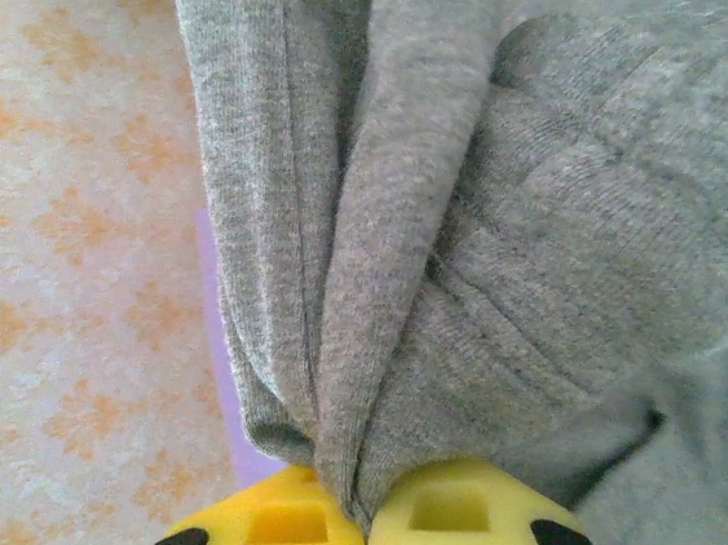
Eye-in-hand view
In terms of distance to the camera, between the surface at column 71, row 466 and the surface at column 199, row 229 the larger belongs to the surface at column 199, row 229.
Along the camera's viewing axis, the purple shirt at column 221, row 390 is eighteen inches out.
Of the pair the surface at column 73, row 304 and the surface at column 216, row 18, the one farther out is the surface at column 73, row 304.
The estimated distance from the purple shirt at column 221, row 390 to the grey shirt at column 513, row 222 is seventeen inches.
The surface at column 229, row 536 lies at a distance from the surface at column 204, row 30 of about three inches.
